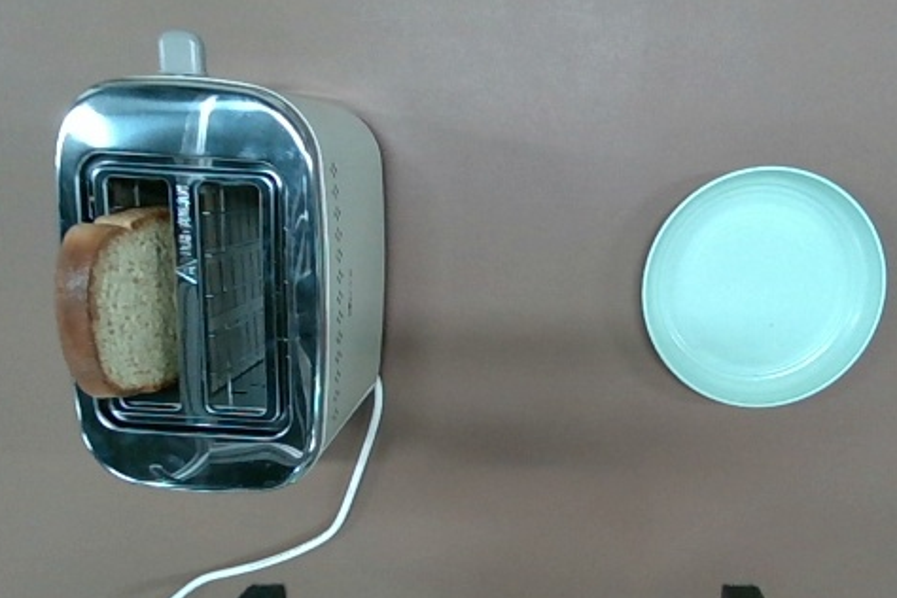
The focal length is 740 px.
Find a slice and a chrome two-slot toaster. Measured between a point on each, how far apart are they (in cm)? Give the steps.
Slice: at (118, 318), depth ≈ 40.6 cm
Chrome two-slot toaster: at (265, 176), depth ≈ 41.5 cm
Difference across the image ≈ 11.3 cm
Depth difference = 41.5 − 40.6 = 0.9 cm
Total distance = √(difference across the image² + depth difference²) = √(11.3² + 0.9²) = 11.3 cm
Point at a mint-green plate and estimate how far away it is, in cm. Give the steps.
Pixel: (765, 267)
Edge pixels: (642, 286), (884, 286)
Span in pixels = 884 − 642 = 242 px
True span ≈ 19.9 cm
Distance = focal length × true span ÷ span in pixels = 740 × 19.9 ÷ 242 = 60.9 cm
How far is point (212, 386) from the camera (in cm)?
44.8
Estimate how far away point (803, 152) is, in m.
0.593
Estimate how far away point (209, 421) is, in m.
0.448
